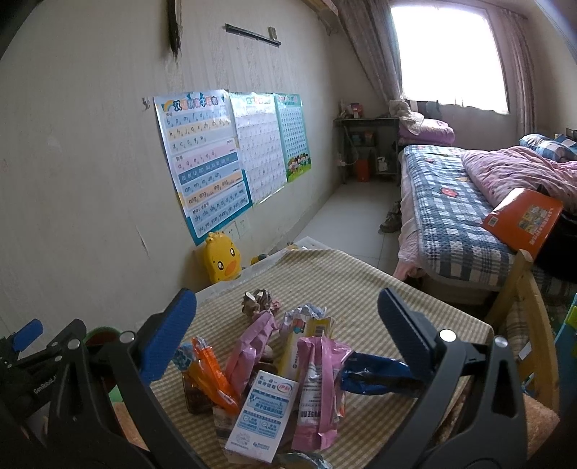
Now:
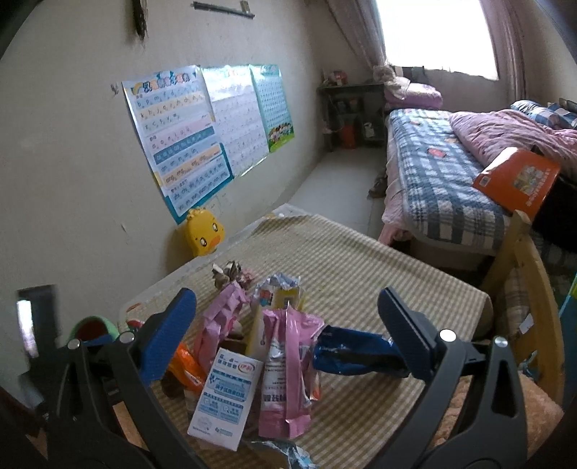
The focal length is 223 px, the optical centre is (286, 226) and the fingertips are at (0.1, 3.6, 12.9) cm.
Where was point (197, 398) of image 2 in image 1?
[231, 415]
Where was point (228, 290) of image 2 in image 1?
[264, 318]
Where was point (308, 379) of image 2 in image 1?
[337, 398]
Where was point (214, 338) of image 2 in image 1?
[250, 361]
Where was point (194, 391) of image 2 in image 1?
[225, 409]
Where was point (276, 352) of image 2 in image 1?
[313, 374]
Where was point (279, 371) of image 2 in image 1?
[315, 390]
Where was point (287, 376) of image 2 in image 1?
[322, 395]
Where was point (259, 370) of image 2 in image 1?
[296, 390]
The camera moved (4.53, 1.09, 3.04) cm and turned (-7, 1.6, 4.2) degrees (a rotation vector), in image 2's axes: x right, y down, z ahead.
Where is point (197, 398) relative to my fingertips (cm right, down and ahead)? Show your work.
In image 1: (231, 415)
Lens distortion: too large to triangulate
Depth by eye: about 19.2 cm
Right of the camera: about -10.8 cm
Down from the camera: about 20.7 cm
From the fingertips = (right, down, depth) - fingertips = (-10.8, 20.7, 19.2) - (0.1, 3.6, 12.9) = (-10.9, 17.1, 6.3) cm
If I closed now, would that point be between the fingertips? no
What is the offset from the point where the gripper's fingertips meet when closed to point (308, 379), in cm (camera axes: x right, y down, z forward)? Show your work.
In image 1: (337, 398)
Lens distortion: too large to triangulate
Depth by eye: about 21.2 cm
Right of the camera: about 2.5 cm
Down from the camera: about 17.7 cm
From the fingertips = (right, down, depth) - fingertips = (2.5, 17.7, 21.2) - (0.1, 3.6, 12.9) = (2.4, 14.1, 8.3) cm
If I closed now, would that point be between the fingertips? no
